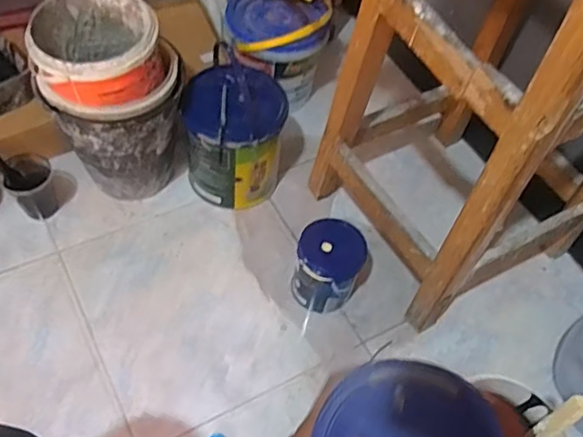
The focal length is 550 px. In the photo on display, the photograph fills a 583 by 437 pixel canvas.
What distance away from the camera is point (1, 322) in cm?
88.7

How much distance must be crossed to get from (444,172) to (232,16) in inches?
20.90

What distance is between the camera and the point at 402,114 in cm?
102.2

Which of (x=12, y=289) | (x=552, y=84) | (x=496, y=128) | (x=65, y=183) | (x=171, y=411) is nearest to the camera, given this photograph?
(x=552, y=84)

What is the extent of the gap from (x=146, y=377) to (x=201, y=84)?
495 mm

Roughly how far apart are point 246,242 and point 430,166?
1.431 ft

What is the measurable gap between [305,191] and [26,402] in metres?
0.606

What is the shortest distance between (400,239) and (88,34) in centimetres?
59.8

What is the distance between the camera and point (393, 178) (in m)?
1.126

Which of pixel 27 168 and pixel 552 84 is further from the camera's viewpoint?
pixel 27 168

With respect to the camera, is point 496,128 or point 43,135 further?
point 43,135

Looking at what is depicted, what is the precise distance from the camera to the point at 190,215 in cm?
104.1

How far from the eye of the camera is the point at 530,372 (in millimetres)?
915

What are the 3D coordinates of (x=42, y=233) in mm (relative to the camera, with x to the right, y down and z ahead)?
(-434, 29, 972)

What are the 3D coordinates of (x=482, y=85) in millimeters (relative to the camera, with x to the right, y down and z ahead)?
(217, -149, 640)

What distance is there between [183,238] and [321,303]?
0.287 m

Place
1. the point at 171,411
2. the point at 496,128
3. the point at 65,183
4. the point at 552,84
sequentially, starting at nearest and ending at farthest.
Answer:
the point at 552,84 < the point at 496,128 < the point at 171,411 < the point at 65,183

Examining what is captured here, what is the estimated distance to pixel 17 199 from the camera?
0.960 m

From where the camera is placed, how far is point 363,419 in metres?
0.310

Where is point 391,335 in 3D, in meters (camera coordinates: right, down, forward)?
(0.172, 0.203, 0.941)

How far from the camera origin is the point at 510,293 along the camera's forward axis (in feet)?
3.314

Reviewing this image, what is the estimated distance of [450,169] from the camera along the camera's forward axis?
46.34 inches

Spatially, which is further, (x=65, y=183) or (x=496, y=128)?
(x=65, y=183)
